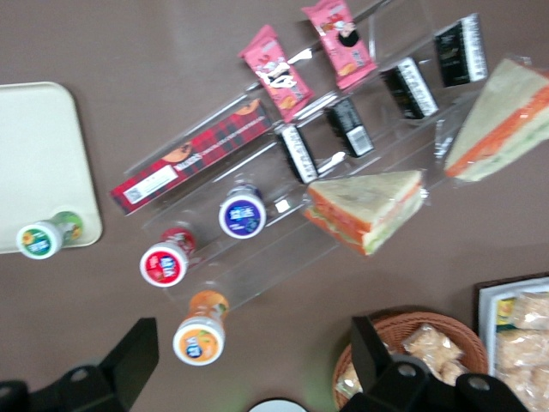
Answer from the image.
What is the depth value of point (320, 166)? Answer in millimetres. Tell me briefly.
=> Point (320, 166) is at a depth of 556 millimetres.
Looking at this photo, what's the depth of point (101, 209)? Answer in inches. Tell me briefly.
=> In camera coordinates, point (101, 209) has a depth of 22.0 inches.
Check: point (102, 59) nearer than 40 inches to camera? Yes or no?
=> yes
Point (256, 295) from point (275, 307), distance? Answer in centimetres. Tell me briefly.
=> The 3D distance between point (256, 295) and point (275, 307) comes to 4.3 centimetres.
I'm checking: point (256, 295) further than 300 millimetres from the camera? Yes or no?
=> yes
